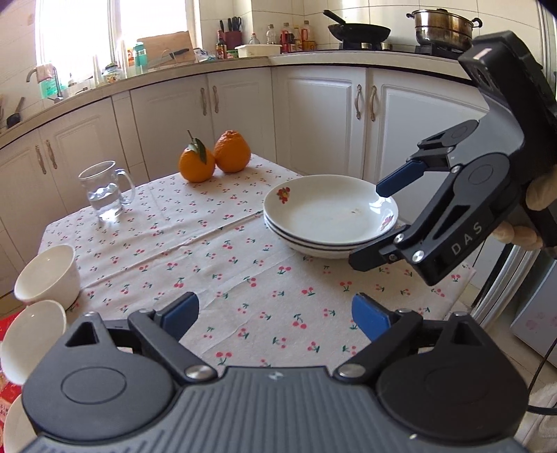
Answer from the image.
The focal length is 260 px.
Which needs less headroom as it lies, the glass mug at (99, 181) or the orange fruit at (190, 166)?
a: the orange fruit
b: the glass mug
a

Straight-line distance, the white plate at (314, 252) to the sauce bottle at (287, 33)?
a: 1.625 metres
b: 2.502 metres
a

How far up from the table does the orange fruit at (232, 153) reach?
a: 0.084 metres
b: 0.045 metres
a

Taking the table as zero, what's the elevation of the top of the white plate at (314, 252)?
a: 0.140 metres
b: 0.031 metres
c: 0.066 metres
b

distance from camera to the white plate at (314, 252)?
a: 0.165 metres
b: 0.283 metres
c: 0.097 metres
b

